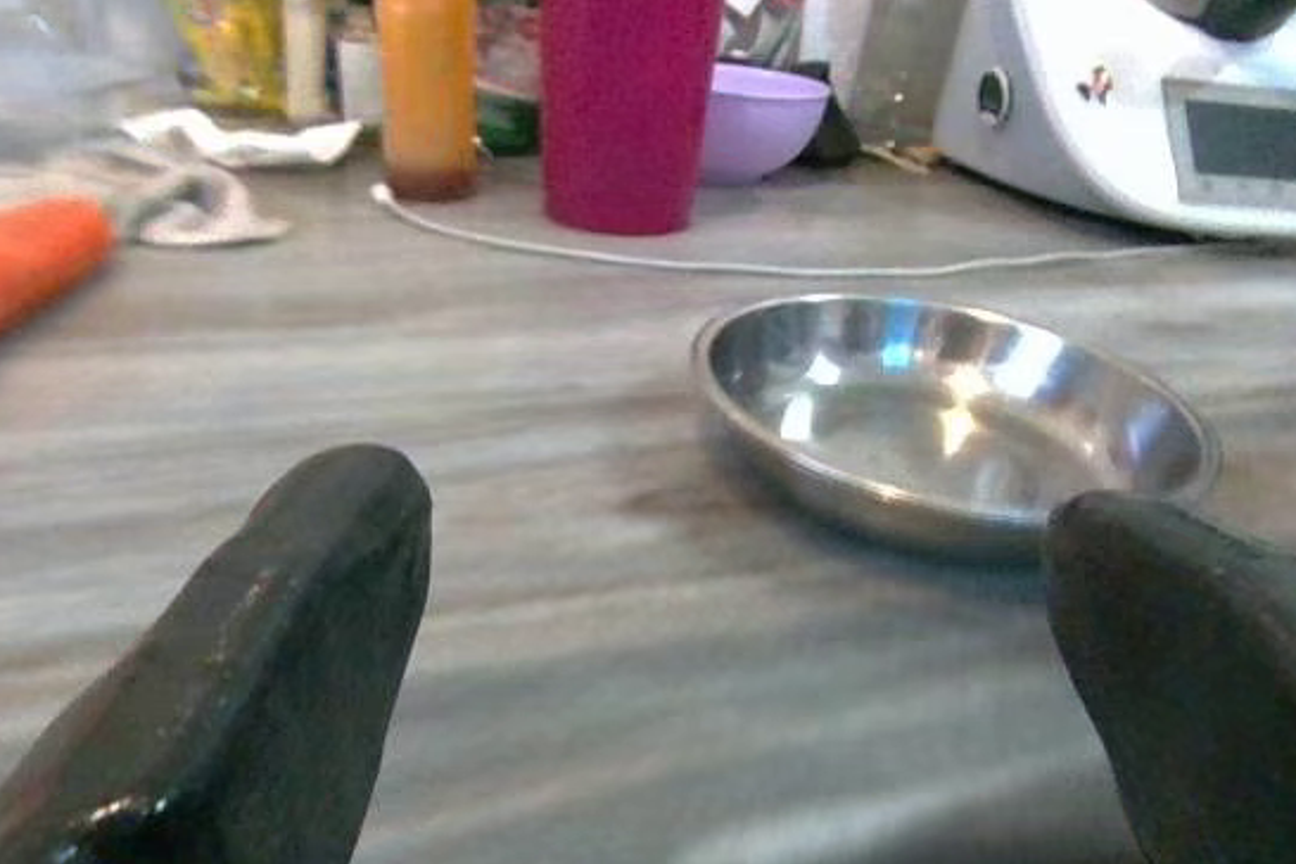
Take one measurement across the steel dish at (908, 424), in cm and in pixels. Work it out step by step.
Actual span ≈ 14.2 cm
Edges: (706, 396), (1216, 467)
Span in the image = sqrt((1216 - 706)^2 + (467 - 396)^2) = 515 px
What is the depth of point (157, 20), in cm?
65.0
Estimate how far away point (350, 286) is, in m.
0.42
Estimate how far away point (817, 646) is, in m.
0.23
